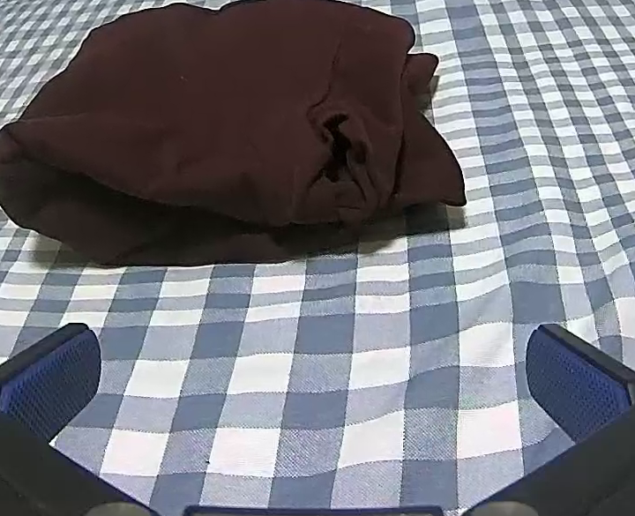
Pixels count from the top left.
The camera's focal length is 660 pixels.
How distant is the spot at (551,111) from the spot at (432,304)? Use cm.
Answer:
Around 22.5 cm.
How distant is the spot at (244,243) from the spot at (562,481)? Use cm.
Answer:
Around 36.5 cm.
How distant is the spot at (417,488) from the spot at (394,239)? Use cm.
Answer:
Around 16.8 cm.
How far from the camera would you say the spot at (464,66) is? Use cm.
Answer:
Around 56.4 cm.
